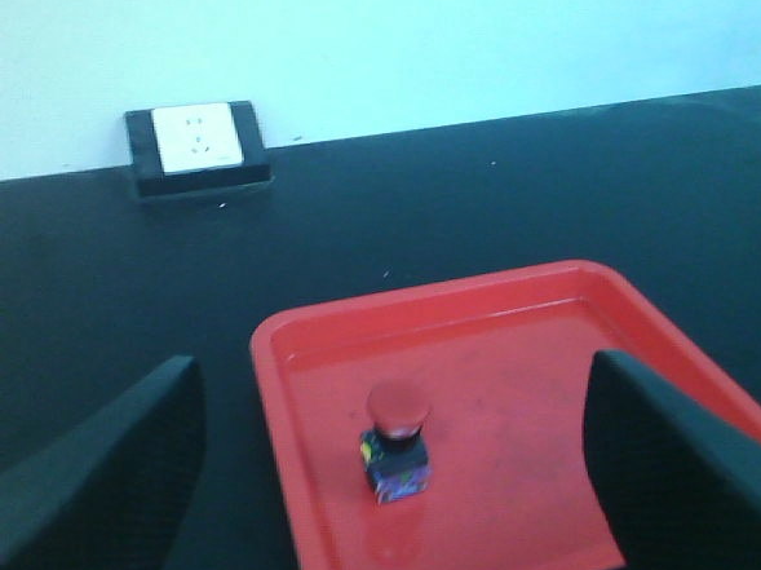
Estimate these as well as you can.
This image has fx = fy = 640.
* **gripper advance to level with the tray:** 35.9 centimetres
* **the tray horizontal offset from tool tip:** Right by 8.8 centimetres
